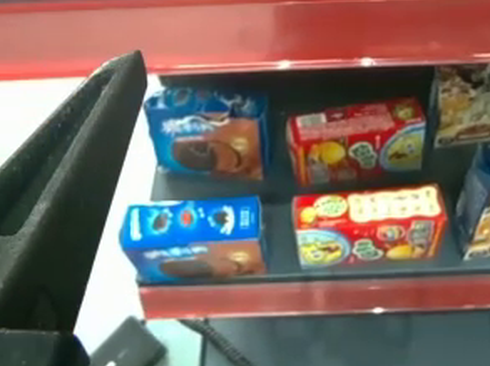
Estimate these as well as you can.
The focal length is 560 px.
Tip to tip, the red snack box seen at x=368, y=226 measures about 14.2 centimeters.
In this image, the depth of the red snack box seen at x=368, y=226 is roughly 53.3 centimeters.
